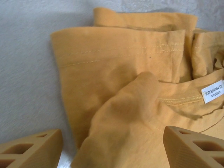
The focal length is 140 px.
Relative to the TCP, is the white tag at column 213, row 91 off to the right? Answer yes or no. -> Yes.
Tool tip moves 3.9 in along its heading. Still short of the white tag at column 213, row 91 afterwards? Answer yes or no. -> No.
